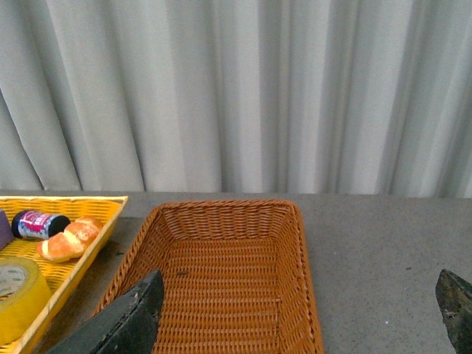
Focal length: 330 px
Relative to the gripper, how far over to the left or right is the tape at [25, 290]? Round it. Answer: Left 29 centimeters.
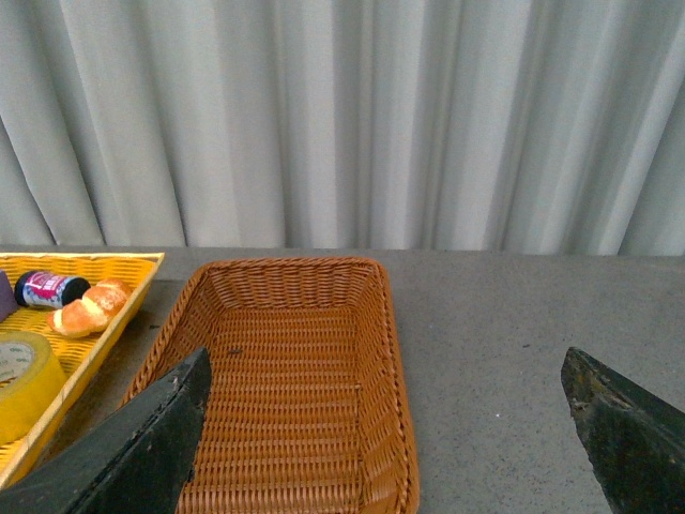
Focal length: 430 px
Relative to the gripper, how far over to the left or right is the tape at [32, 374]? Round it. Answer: Left 29 centimeters.
